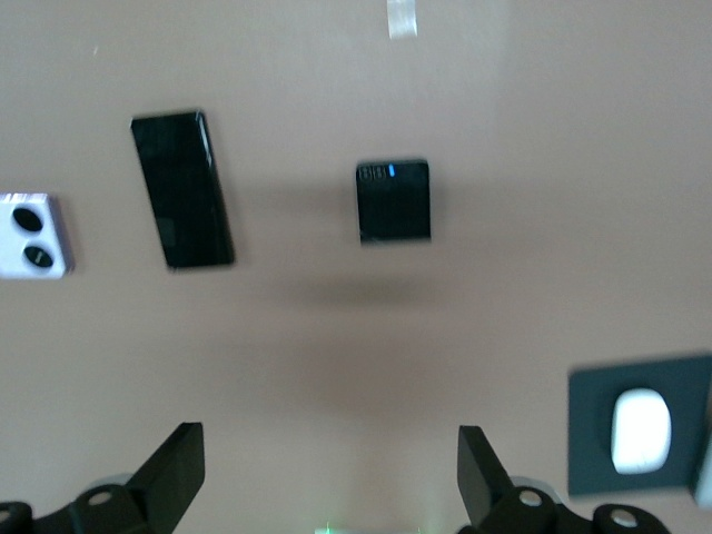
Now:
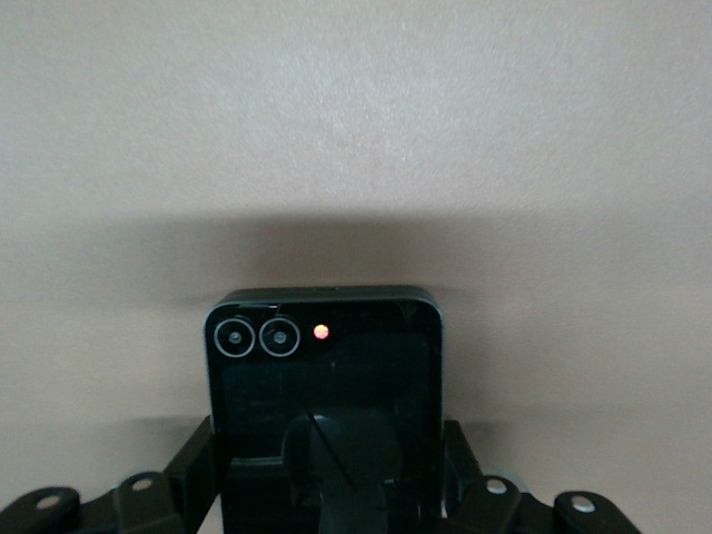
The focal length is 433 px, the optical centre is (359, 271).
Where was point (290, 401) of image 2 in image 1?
[390, 183]
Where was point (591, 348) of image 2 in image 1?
[491, 173]
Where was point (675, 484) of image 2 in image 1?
[520, 226]
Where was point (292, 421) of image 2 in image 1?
[390, 190]
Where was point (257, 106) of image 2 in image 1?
[385, 86]
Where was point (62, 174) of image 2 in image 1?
[320, 106]
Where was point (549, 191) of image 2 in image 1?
[478, 117]
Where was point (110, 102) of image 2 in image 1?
[339, 83]
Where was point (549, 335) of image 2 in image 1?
[476, 168]
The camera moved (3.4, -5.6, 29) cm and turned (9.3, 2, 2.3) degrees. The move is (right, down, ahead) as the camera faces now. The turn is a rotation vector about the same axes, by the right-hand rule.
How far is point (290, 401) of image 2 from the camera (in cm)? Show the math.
In image 1: (390, 183)
Lens distortion: small
Without the rotation = (390, 183) rotated by (-9.3, -2, -2.3) degrees = (372, 254)
Disparity in y = 254 - 401 = -147 px
Pixels from centre = 254 - 271 = -17 px
Depth = (focal length × move down - pixels from centre × move ahead) / disparity = (433 × (-5.6) - (-17) × 29) / (-147) = (-2424.8 - (-493)) / (-147) = -1931.8 / (-147) = 13.1 cm
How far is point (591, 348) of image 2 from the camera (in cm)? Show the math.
In image 1: (491, 173)
Lens distortion: small
Without the rotation = (491, 173) rotated by (-9.3, -2, -2.3) degrees = (469, 241)
Disparity in x = 469 - 591 = -122 px
Pixels from centre = 469 - 359 = 110 px
Depth = (focal length × move right - pixels from centre × move ahead) / disparity = (433 × 3.4 - 110 × 29) / (-122) = (1472.2 - 3190) / (-122) = -1717.8 / (-122) = 14.1 cm
